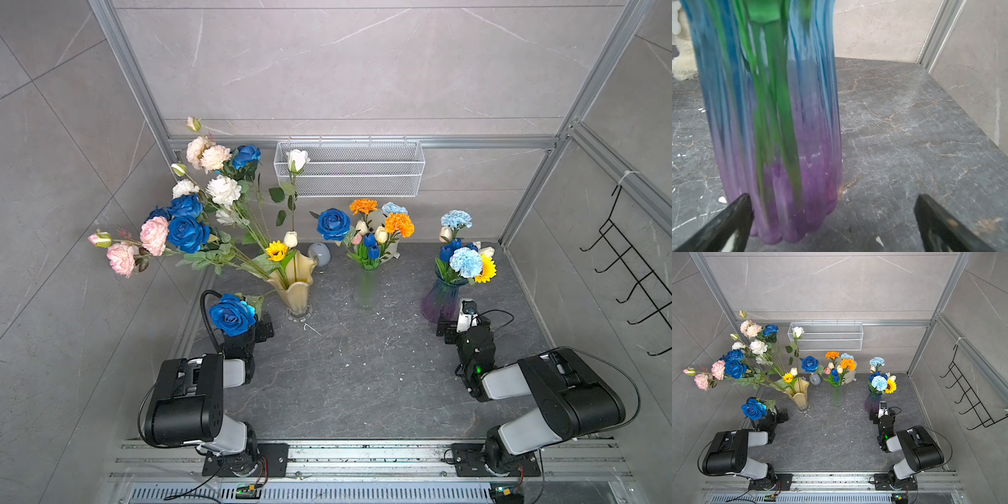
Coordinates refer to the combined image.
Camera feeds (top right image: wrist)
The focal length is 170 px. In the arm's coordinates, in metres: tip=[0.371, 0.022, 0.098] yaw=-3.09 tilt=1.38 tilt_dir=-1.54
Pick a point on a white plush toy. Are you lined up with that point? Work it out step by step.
White plush toy: pixel (682, 59)
Where the gripper would land, going straight down: (826, 250)
Error right in the picture ≈ -0.267 m
Error up in the picture ≈ 0.228 m
Picture right, in the arm's axes = (cos(yaw), sin(yaw)) = (cos(-3.09), sin(-3.09)) = (-0.999, -0.052)
Picture up, in the arm's axes = (-sin(yaw), cos(yaw)) = (0.052, -0.999)
Move = error right * picture right + error up * picture up = -0.267 * (-0.999, -0.052) + 0.228 * (0.052, -0.999) = (0.279, -0.214) m
Target = tip + move = (0.371, 0.022) + (0.279, -0.214) = (0.650, -0.192) m
Distance to move = sqrt(0.279^2 + (-0.214)^2) = 0.352 m
Lined up (within 0.02 m)? 0.352 >= 0.02, so no
